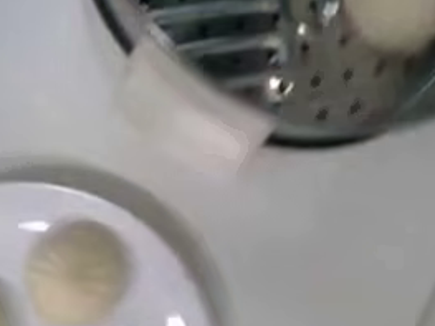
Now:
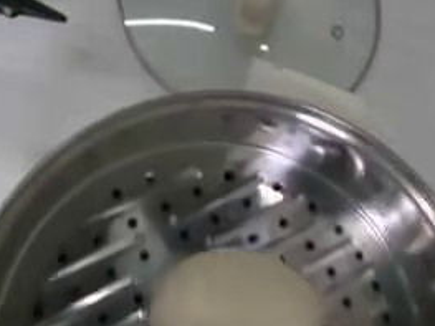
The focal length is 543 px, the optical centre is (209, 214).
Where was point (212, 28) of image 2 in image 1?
out of view
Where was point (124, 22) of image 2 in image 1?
out of view
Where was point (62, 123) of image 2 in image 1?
out of view
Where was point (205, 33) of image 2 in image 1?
out of view
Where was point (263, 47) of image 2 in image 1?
out of view
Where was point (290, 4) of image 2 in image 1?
out of view
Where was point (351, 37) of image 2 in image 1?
out of view
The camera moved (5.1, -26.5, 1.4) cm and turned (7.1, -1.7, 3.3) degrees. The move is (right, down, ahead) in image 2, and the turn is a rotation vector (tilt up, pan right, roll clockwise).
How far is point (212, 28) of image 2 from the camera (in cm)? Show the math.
Match in image 1: out of view, so can't triangulate
Depth ≈ 53.5 cm
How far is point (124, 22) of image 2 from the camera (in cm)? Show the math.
Match in image 1: out of view, so can't triangulate
Depth ≈ 52.4 cm
